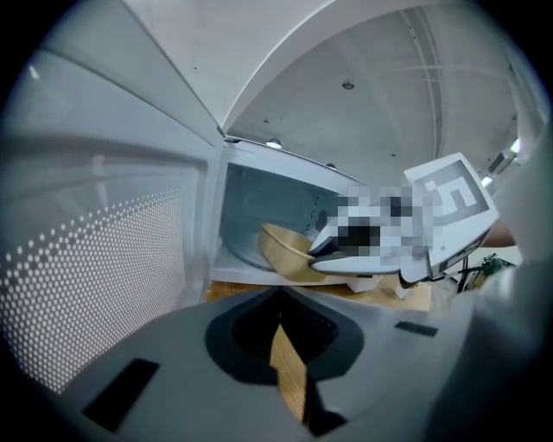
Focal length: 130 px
Locate any container with one point.

[281, 251]

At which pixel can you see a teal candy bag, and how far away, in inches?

not in the image

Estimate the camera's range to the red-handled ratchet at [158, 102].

not visible

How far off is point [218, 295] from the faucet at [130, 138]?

faucet not found

In this image, is point [181, 304] over 2.9 inches away from the camera? (yes/no)

yes

